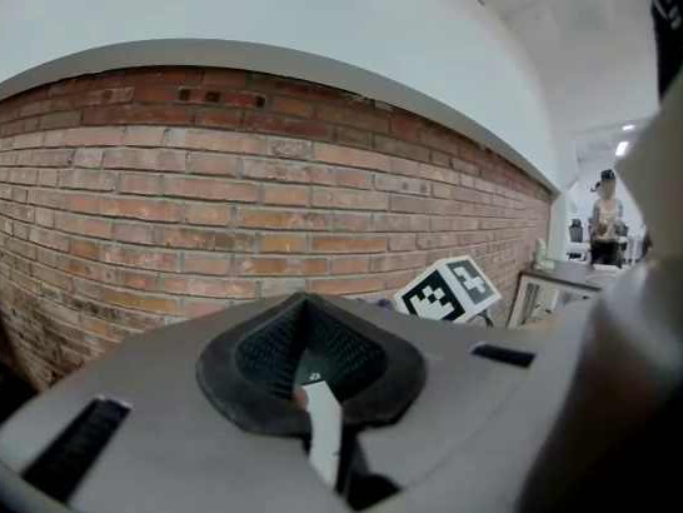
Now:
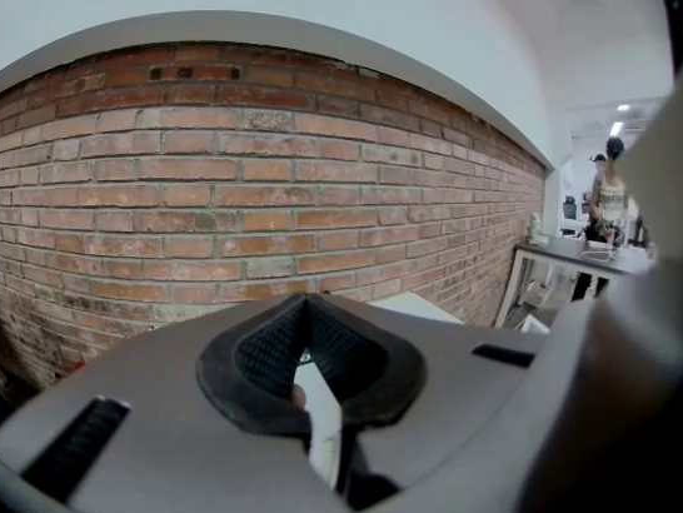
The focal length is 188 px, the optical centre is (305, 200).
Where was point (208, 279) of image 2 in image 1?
[222, 296]
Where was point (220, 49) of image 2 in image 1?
[247, 77]
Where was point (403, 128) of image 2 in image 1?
[414, 158]
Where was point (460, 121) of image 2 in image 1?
[468, 152]
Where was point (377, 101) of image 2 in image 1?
[390, 133]
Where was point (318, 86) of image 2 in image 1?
[336, 118]
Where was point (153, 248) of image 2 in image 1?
[170, 262]
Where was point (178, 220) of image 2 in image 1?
[198, 238]
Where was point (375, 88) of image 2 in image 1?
[389, 120]
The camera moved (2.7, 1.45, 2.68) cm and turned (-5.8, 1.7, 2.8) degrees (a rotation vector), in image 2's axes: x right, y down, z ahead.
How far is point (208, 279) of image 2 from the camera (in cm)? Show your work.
In image 1: (222, 296)
Lens distortion: too large to triangulate
Depth by eye ~ 40.2 cm
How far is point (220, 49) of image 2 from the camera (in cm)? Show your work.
In image 1: (247, 77)
Lens distortion: too large to triangulate
Depth by eye ~ 37.1 cm
